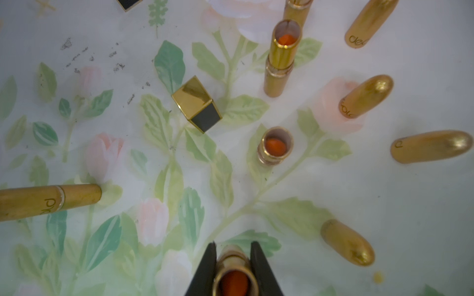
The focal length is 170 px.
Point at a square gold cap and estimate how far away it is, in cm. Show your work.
Position in the image: (193, 100)
Opposite edges: (184, 114), (210, 96)
Span in pixels = sqrt((210 - 184)^2 + (114 - 96)^2) = 32 px
True span ≈ 2.2 cm
Depth = focal length * true span / span in pixels = 170 * 2.2 / 32 = 11.7 cm
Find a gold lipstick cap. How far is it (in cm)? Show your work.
Position in the image: (371, 93)
Opposite edges: (358, 85), (374, 106)
Span in pixels = sqrt((374 - 358)^2 + (106 - 85)^2) = 26 px
True span ≈ 1.8 cm
Depth = focal length * true span / span in pixels = 170 * 1.8 / 26 = 11.8 cm
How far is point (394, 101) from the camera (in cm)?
13.7
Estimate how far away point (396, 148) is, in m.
0.128
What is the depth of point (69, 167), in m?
0.164
